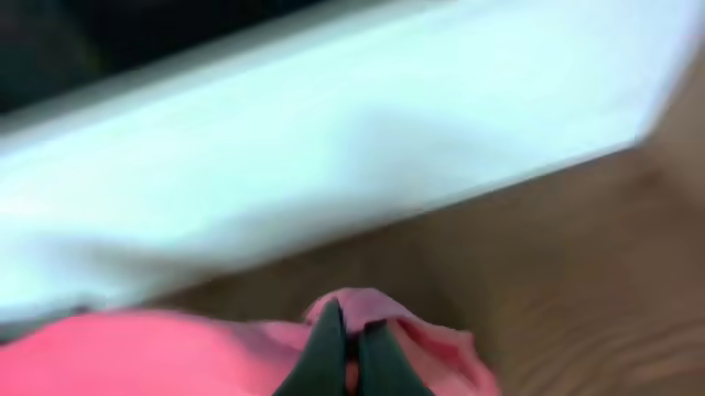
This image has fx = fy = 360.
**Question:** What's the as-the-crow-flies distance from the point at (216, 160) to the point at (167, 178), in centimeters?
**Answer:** about 7.7 centimeters

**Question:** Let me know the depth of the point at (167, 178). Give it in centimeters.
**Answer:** about 51.0 centimeters

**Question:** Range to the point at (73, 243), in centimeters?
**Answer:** about 55.6 centimeters

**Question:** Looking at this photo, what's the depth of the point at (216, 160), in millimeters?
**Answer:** about 504 millimeters

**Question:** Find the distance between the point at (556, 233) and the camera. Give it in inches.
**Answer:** about 23.8 inches

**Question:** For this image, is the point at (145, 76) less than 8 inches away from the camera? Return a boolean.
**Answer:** false

